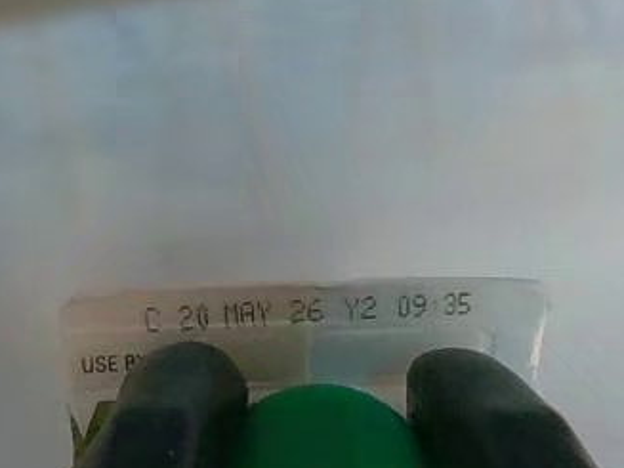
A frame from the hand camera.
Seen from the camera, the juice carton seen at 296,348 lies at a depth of 10.6 centimetres.
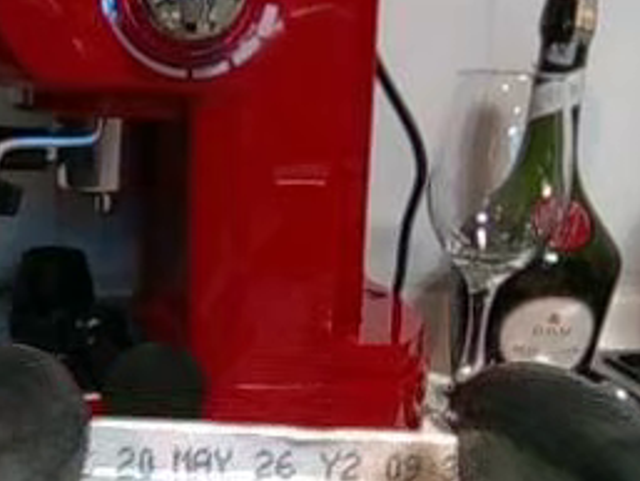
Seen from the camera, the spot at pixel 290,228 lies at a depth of 47.0 centimetres.
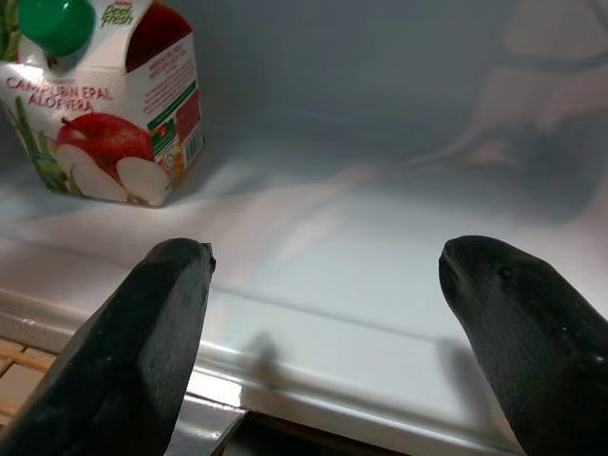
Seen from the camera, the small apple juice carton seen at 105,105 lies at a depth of 18.2 centimetres.
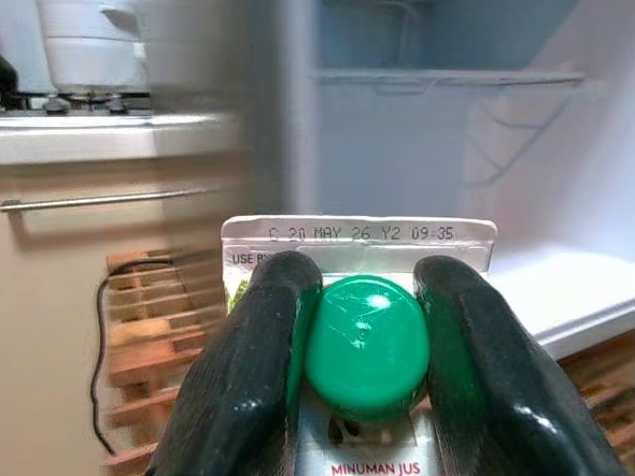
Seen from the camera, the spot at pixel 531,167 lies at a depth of 50.6 centimetres.
